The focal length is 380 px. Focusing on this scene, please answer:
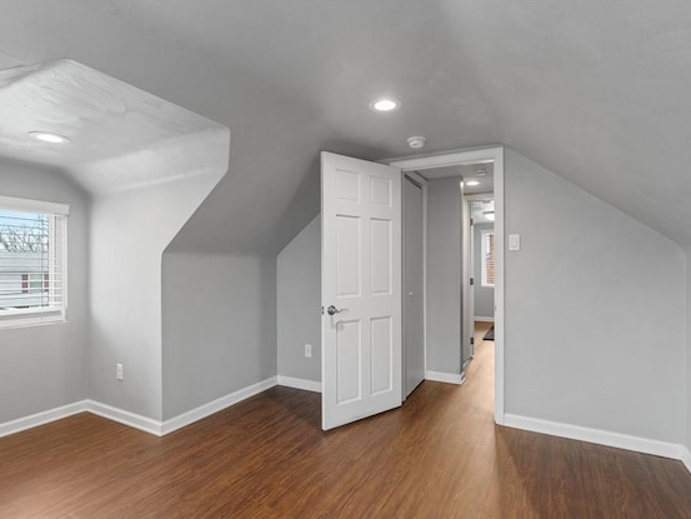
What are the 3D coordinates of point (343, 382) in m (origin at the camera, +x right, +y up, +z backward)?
(-0.02, -0.93, -2.89)

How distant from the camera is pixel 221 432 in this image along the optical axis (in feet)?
9.24

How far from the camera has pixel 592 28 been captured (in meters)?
1.04

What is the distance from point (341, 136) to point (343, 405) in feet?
6.53

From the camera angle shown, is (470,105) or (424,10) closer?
(424,10)

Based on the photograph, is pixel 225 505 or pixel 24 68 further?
pixel 225 505

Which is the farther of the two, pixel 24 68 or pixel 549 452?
pixel 549 452

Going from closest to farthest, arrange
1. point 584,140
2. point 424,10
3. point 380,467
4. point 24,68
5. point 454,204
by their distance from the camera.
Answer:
point 424,10
point 24,68
point 584,140
point 380,467
point 454,204

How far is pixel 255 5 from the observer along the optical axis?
4.20ft

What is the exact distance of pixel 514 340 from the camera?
113 inches

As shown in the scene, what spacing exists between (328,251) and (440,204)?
1.73 metres

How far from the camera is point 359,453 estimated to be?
248 cm

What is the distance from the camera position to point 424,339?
13.1 feet

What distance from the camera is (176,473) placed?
2.26 meters

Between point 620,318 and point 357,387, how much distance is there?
75.1 inches

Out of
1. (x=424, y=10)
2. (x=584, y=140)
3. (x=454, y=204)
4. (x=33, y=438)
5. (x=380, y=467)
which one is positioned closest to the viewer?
(x=424, y=10)

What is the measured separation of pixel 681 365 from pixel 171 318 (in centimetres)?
352

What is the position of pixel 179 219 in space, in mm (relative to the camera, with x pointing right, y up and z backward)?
(-1214, 292, -2782)

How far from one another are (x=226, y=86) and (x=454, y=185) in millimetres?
2751

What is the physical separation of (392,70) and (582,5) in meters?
0.89

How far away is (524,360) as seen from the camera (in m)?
2.83

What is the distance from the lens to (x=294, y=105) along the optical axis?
7.09 feet

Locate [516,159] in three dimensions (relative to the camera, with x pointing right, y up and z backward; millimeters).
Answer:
(1291, 753, -2866)
